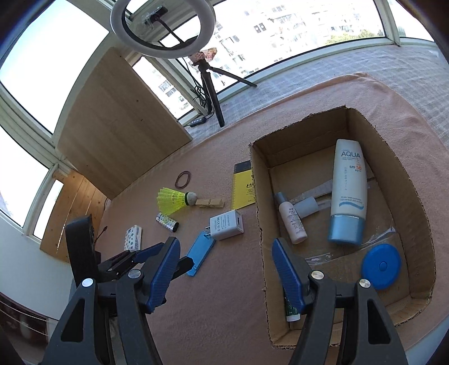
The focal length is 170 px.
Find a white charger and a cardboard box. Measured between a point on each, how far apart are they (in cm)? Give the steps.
White charger: pixel (226, 225), depth ~ 25.4 cm
Cardboard box: pixel (292, 160), depth ~ 26.2 cm
Offset across the image ~ 14.5 cm
Depth offset = 26.2 - 25.4 = 0.8 cm
Distance = sqrt(offset across the image**2 + depth offset**2) = sqrt(14.5**2 + 0.8**2) = 14.5 cm
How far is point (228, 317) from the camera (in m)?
0.201
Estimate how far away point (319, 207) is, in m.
0.204
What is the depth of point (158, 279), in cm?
7.7
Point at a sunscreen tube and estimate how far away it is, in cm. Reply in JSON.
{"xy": [348, 205], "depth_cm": 15.6}
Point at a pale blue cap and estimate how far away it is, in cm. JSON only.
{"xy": [345, 228], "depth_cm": 15.1}
